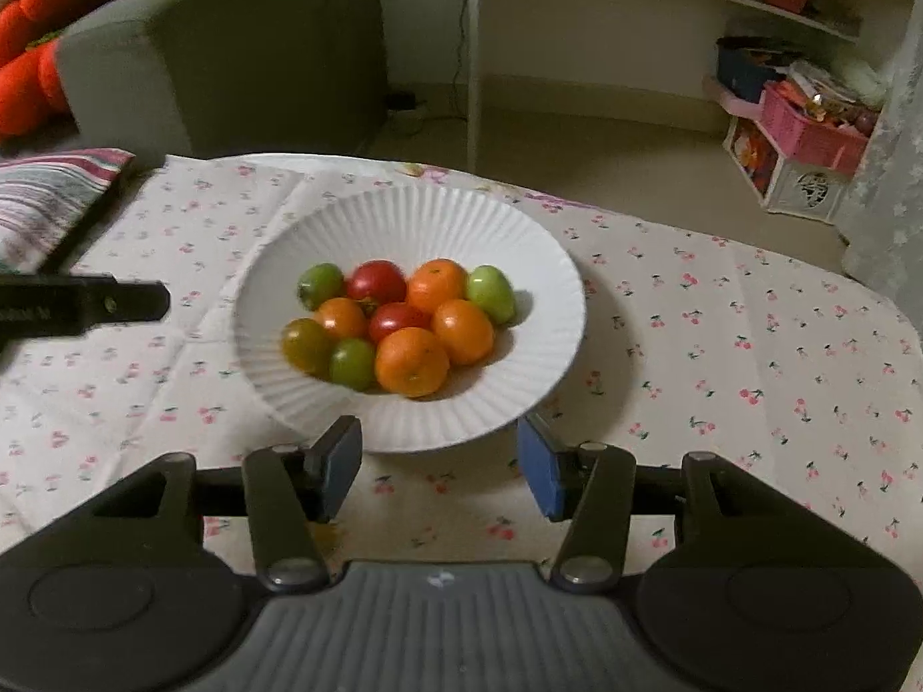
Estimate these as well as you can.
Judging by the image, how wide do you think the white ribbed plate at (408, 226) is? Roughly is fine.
Best guess: 20 cm.

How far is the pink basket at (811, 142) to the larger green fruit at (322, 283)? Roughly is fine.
105 cm

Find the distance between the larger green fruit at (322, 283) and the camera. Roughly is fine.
Roughly 30 cm from the viewpoint.

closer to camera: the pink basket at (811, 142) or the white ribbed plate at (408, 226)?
That's the white ribbed plate.

